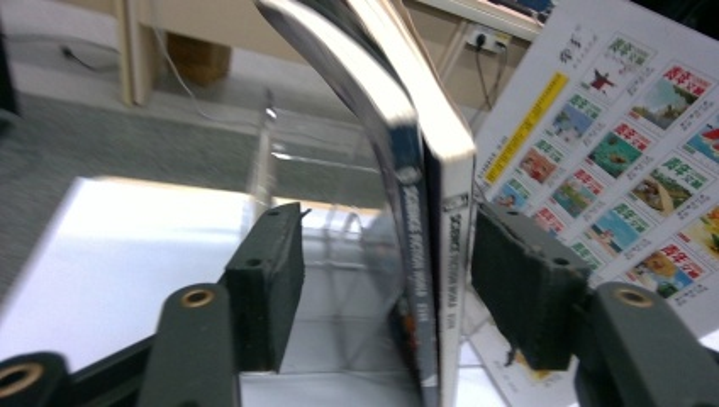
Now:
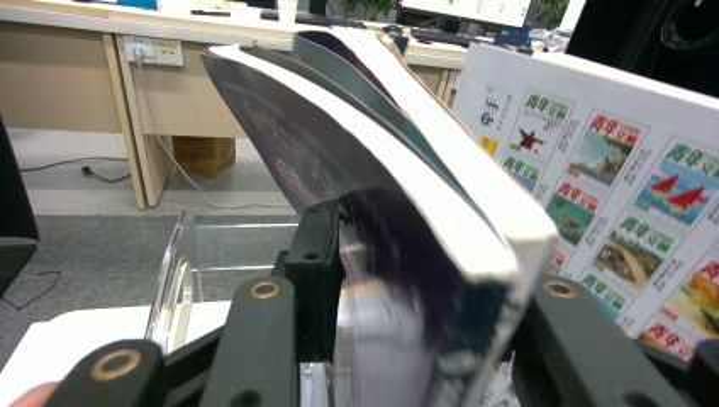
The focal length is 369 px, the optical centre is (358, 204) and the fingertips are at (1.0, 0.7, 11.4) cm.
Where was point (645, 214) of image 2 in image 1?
[689, 156]
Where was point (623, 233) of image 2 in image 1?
[664, 171]
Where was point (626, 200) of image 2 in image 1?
[676, 144]
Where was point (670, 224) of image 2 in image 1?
[709, 166]
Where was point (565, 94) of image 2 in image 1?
[650, 42]
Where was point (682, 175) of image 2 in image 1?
out of view
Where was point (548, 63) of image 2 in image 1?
[644, 11]
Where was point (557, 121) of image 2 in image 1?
[633, 66]
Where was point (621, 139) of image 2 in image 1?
[689, 90]
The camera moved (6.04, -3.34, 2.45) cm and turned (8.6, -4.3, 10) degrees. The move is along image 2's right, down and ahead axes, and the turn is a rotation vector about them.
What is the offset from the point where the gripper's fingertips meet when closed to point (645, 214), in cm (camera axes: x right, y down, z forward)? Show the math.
Match in image 1: (689, 156)
Lens distortion: small
Corrected for the turn = (689, 156) rotated by (-8.6, 4.3, -10) degrees = (725, 148)
Shift in x = 725 - 645 = 80 px
Pixels from centre = 725 - 358 = 367 px
Depth = (focal length * move right - pixels from centre * move ahead) / shift = (369 * 6.04 - 367 * 2.45) / 80 = (2228.76 - 899.15) / 80 = 1329.61 / 80 = 16.6 cm
Right of the camera = (x - centre x) * depth / focal length = (645 - 358) * 16.6 / 369 = 12.9 cm
Down from the camera = (y - centre y) * depth / focal length = (214 - 204) * 16.6 / 369 = 0.4 cm
Offset = (right, down, depth) - fingertips = (12.9, 0.4, 16.6) - (1.0, 0.7, 11.4) = (11.9, -0.3, 5.2) cm
Between the fingers? no
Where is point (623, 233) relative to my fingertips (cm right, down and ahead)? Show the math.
Match in image 1: (664, 171)
Lens distortion: small
Corrected for the turn = (664, 171) rotated by (-8.6, 4.3, -10) degrees = (703, 168)
Shift in x = 703 - 623 = 80 px
Pixels from centre = 703 - 358 = 345 px
Depth = (focal length * move right - pixels from centre * move ahead) / shift = (369 * 6.04 - 345 * 2.45) / 80 = (2228.76 - 845.25) / 80 = 1383.51 / 80 = 17.3 cm
Right of the camera ≈ 12.6 cm
Down from the camera ≈ 1.4 cm
Offset = (right, down, depth) - fingertips = (12.6, 1.4, 17.3) - (1.0, 0.7, 11.4) = (11.6, 0.7, 5.9) cm
Between the fingers? no
